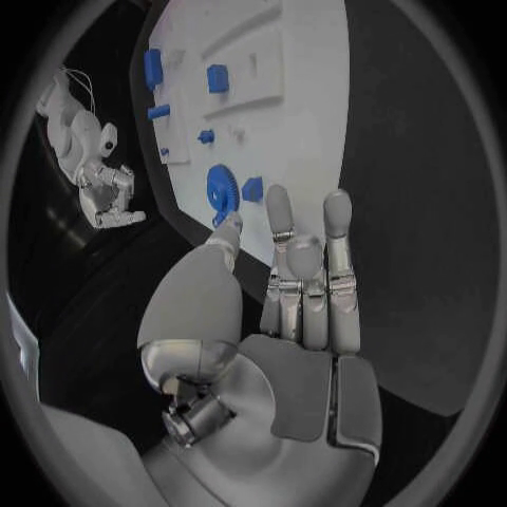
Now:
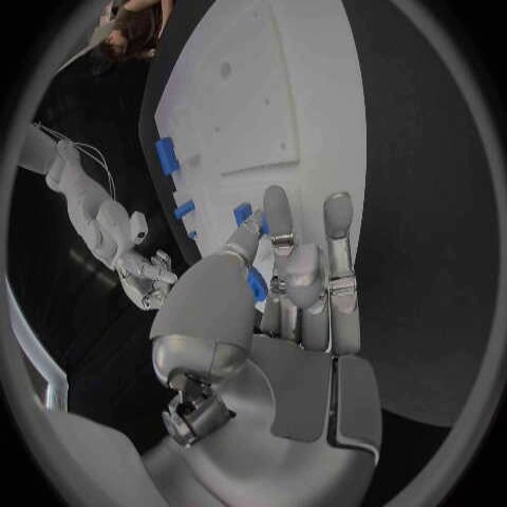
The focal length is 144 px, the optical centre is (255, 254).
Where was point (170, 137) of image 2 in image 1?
[159, 49]
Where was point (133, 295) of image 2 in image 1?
[88, 209]
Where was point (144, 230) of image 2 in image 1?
[112, 141]
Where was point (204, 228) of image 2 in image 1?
[178, 142]
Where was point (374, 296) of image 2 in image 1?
[376, 188]
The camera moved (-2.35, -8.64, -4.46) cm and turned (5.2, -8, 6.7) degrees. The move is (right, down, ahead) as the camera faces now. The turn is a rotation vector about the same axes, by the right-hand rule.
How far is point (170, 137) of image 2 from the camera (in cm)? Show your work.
Same point in image 1: (159, 49)
Lens distortion: too large to triangulate
Estimated depth ≈ 20.7 cm
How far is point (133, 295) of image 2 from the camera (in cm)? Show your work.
Same point in image 1: (88, 209)
Lens distortion: too large to triangulate
Estimated depth ≈ 24.4 cm
